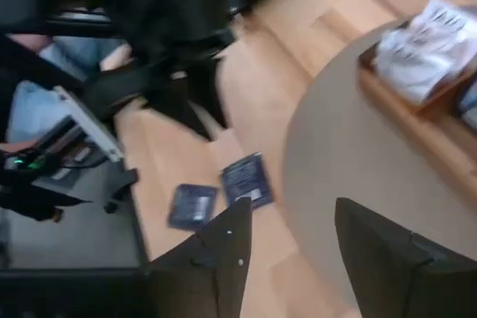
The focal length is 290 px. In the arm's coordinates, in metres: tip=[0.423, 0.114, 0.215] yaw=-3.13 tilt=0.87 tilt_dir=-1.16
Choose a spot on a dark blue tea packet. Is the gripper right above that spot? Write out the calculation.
Dark blue tea packet: at (243, 176)
Where the gripper would land: (369, 259)
Gap right in the image ≈ -0.148 m
Gap up in the image ≈ 0.112 m
Image right, in the arm's axes = (cos(yaw), sin(yaw)) = (cos(-3.13), sin(-3.13)) = (-1.000, -0.012)
Image up, in the arm's axes = (-sin(yaw), cos(yaw)) = (0.012, -1.000)
Move = gap right × image right + gap up × image up = -0.148 × (-1.000, -0.012) + 0.112 × (0.012, -1.000) = (0.149, -0.110) m
New position = tip + move = (0.423, 0.114) + (0.149, -0.110) = (0.572, 0.004) m
Distance to move = √(0.149² + (-0.110)²) = 0.185 m
Lined up (within 0.02 m)? 0.185 ≥ 0.02, so no
